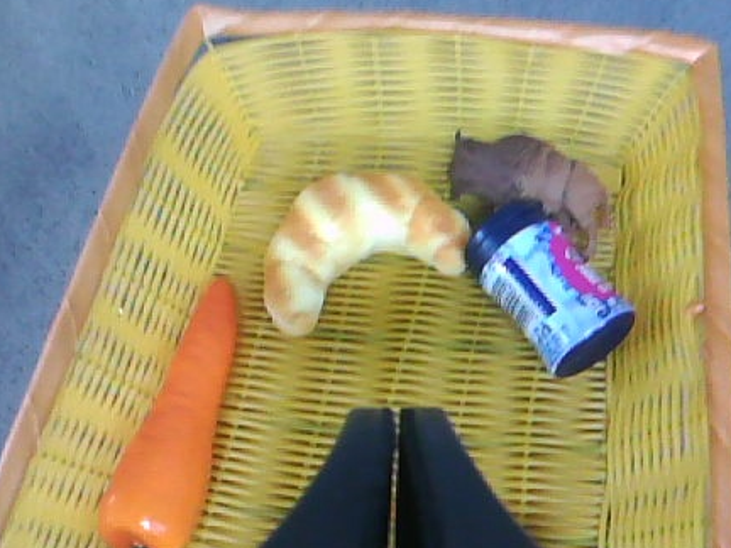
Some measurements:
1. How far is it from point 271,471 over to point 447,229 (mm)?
149 mm.
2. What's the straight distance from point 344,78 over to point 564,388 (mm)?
209 mm.
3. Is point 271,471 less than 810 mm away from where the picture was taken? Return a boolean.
True
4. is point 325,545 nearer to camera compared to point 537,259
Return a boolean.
True
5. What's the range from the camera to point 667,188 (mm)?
417 mm.
